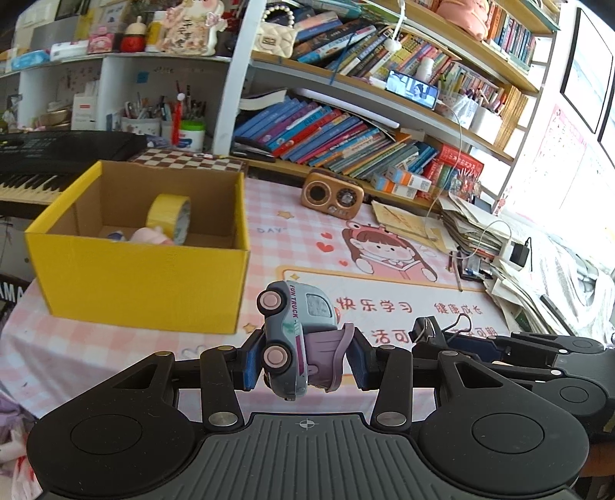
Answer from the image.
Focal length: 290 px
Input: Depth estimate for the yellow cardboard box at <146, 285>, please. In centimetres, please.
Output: Maybe 24.2 centimetres.
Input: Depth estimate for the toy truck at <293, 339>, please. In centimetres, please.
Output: Maybe 12.1 centimetres.
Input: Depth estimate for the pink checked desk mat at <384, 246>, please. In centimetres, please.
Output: Maybe 61.4 centimetres.
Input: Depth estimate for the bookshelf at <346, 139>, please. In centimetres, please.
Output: Maybe 77.7 centimetres.
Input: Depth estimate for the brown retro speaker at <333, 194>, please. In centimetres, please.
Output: Maybe 62.9 centimetres.
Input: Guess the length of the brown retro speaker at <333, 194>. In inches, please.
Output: It comes to about 5.5 inches.
